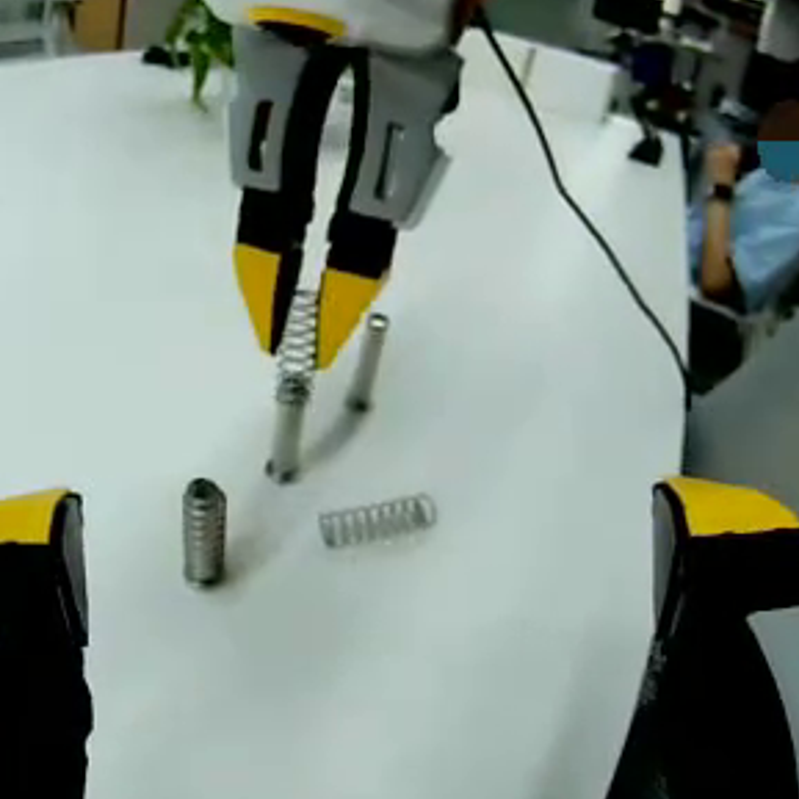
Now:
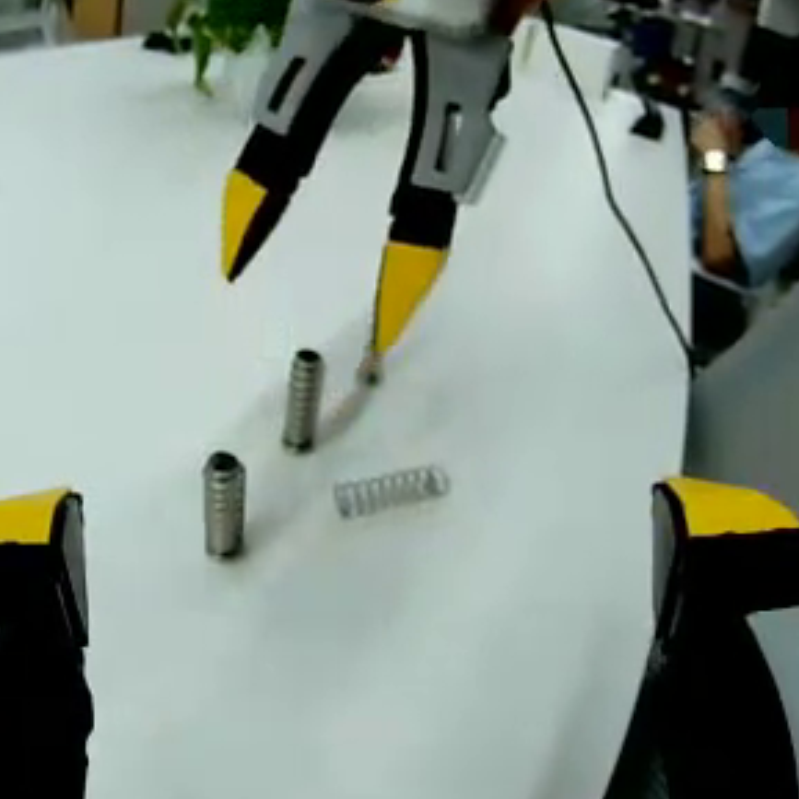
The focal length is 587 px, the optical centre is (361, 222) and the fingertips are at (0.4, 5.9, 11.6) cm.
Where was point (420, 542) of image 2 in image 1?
[408, 570]
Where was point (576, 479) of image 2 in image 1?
[566, 508]
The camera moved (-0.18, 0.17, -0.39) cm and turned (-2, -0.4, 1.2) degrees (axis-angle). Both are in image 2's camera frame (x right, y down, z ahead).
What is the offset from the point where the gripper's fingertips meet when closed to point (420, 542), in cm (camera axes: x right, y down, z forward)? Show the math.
Same point in image 1: (408, 570)
Lens distortion: too large to triangulate
Depth by eye ≈ 23.6 cm
Right of the camera ≈ 2.7 cm
Down from the camera ≈ 14.4 cm
From the fingertips = (right, down, depth) - fingertips = (2.7, 14.4, 23.6) - (0.4, 5.9, 11.6) = (2.3, 8.5, 12.0) cm
Between the fingers? no
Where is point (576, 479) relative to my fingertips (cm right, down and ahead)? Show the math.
Same point in image 1: (566, 508)
Lens distortion: too large to triangulate
Depth by eye ≈ 28.0 cm
Right of the camera ≈ 11.6 cm
Down from the camera ≈ 13.9 cm
From the fingertips = (right, down, depth) - fingertips = (11.6, 13.9, 28.0) - (0.4, 5.9, 11.6) = (11.2, 8.0, 16.4) cm
Between the fingers? no
